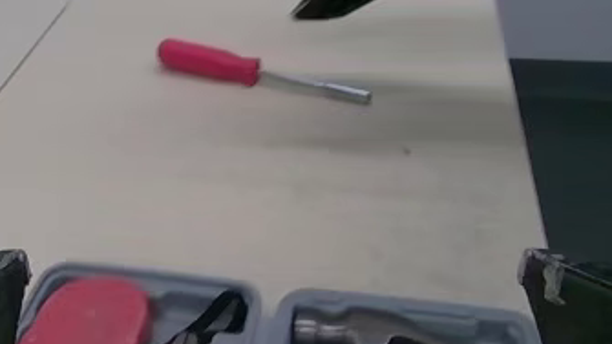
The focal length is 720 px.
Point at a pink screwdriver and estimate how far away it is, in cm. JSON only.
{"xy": [189, 57], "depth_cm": 53.4}
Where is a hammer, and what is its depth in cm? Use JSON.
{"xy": [364, 335], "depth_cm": 32.6}
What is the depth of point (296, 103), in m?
0.51
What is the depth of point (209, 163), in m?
0.47
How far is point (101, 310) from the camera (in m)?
0.35
